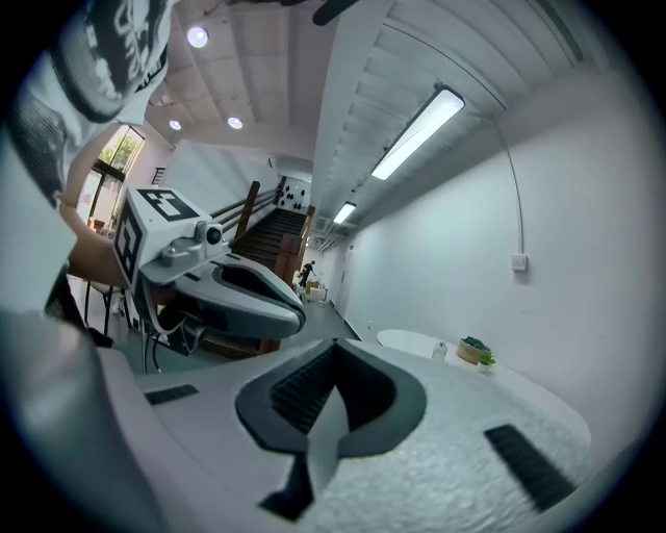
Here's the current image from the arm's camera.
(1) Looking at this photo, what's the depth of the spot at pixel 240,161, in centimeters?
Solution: 286.3 centimeters.
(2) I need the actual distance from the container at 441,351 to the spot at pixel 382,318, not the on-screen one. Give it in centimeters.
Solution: 154.8 centimeters.
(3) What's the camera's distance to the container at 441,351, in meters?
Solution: 0.644 meters.
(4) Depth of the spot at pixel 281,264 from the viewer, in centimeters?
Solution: 130.3 centimeters.
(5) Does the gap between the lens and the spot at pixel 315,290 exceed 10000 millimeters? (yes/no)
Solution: No.
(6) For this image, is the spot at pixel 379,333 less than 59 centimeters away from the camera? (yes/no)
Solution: No.
